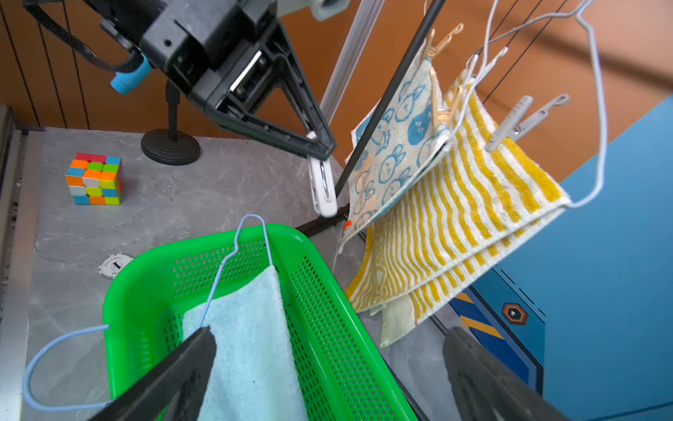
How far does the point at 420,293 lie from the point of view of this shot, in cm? 33 cm
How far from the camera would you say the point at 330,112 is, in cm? 84 cm
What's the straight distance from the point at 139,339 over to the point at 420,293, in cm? 35 cm
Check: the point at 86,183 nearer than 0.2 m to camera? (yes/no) no
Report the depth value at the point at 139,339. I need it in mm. 263 mm
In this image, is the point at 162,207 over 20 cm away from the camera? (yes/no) yes
